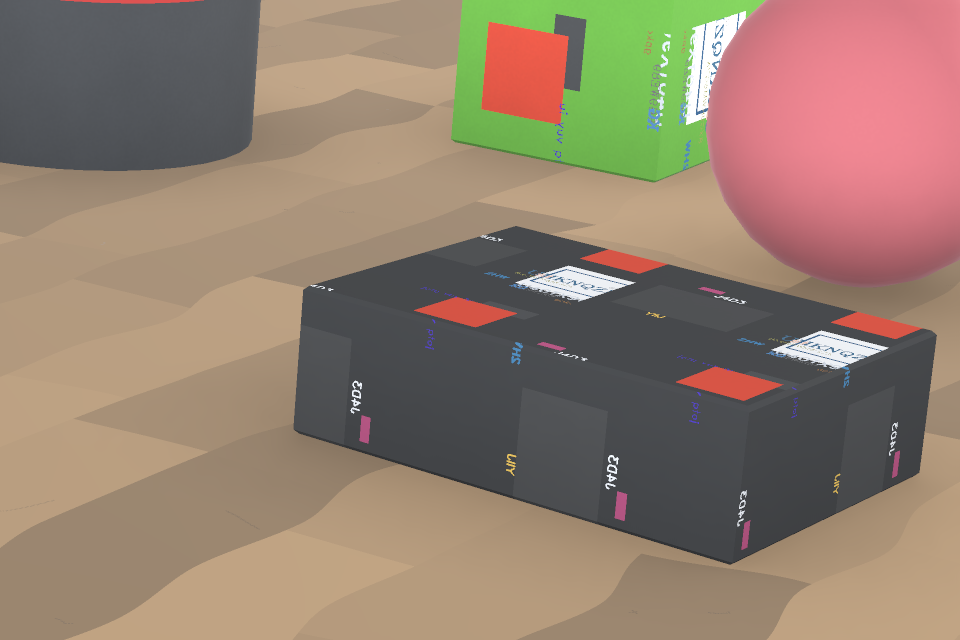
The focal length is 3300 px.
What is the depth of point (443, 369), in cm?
57.6
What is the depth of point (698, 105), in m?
0.821
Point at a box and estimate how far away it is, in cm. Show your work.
Location: (615, 388)
Edges: (301, 314), (919, 469)
Size in pixels = √((919 - 301)² + (469 - 314)²) = 637 px
Real size ≈ 11.6 cm
Depth = focal length × real size / size in pixels = 3300 × 11.6 / 637 = 60.1 cm
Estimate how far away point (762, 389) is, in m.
0.553
